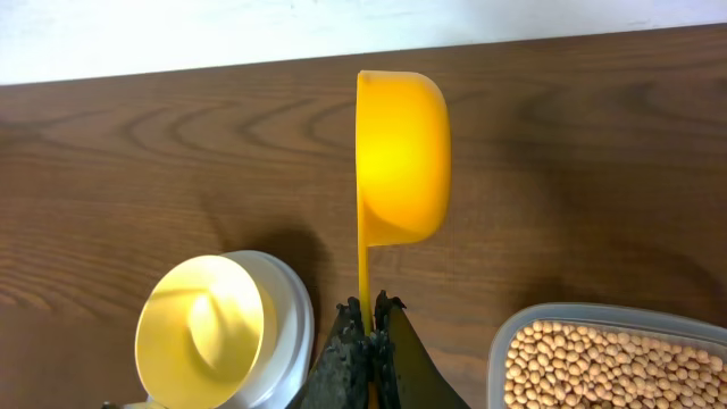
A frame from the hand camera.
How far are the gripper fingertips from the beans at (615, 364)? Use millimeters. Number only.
230

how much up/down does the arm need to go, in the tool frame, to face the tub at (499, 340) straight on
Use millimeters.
down: 114

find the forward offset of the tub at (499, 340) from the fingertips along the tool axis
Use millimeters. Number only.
113

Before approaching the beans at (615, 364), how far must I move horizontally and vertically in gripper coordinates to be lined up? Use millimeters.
right: 165 and down: 123

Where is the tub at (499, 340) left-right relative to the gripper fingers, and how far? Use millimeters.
right: 92

